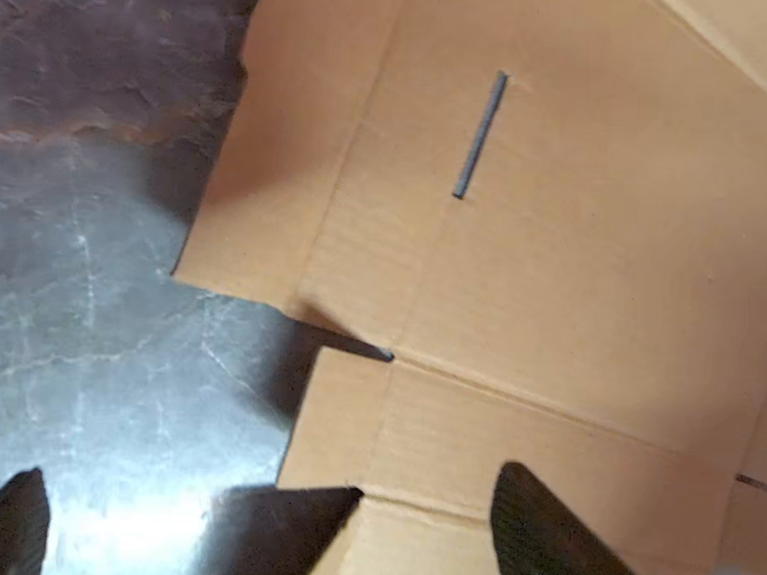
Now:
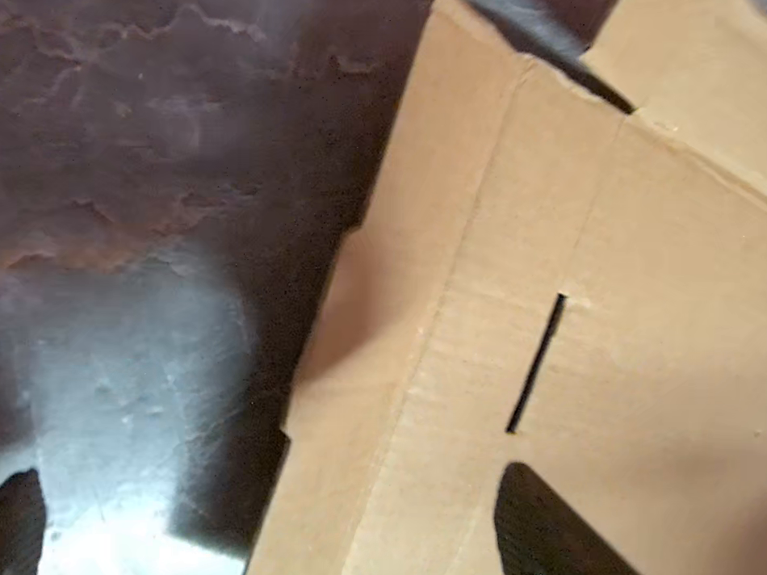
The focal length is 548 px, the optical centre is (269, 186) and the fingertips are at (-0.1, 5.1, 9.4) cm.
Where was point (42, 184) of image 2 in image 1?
[101, 69]
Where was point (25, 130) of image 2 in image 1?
[89, 25]
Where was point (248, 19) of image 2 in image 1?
out of view
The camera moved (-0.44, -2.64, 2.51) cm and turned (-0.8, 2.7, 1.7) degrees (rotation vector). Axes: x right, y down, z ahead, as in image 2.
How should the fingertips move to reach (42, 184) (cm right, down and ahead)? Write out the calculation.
In image 1: (101, 69)
Lens distortion: small
With the camera's turn undone = (101, 69) rotated by (0.8, -2.7, -1.7) degrees = (68, 65)
Shift in y = 65 - 184 = -119 px
Pixels from centre = 65 - 186 = -121 px
Depth = (focal length * move down - pixels from centre * move ahead) / shift = (548 * (-2.64) - (-121) * 2.51) / (-119) = (-1446.72 - (-303.71)) / (-119) = -1143.01 / (-119) = 9.6 cm
Right of the camera = (x - centre x) * depth / focal length = (42 - 269) * 9.6 / 548 = -4.0 cm
Down from the camera = (y - centre y) * depth / focal length = (184 - 186) * 9.6 / 548 = 0.0 cm
Offset = (right, down, depth) - fingertips = (-4.0, 0.0, 9.6) - (-0.1, 5.1, 9.4) = (-3.9, -5.1, 0.2) cm
If I closed now, would that point be between the fingertips? no
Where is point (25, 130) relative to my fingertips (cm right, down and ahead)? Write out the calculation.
In image 1: (89, 25)
Lens distortion: small, but non-square pixels can throw off triangulation
Depth by eye ~ 10.2 cm
Right of the camera = (x - centre x) * depth / focal length = (25 - 269) * 10.2 / 548 = -4.5 cm
Down from the camera = (y - centre y) * depth / focal length = (130 - 186) * 10.2 / 548 = -1.0 cm
Offset = (right, down, depth) - fingertips = (-4.5, -1.0, 10.2) - (-0.1, 5.1, 9.4) = (-4.4, -6.1, 0.8) cm
If I closed now, would that point be between the fingertips? no
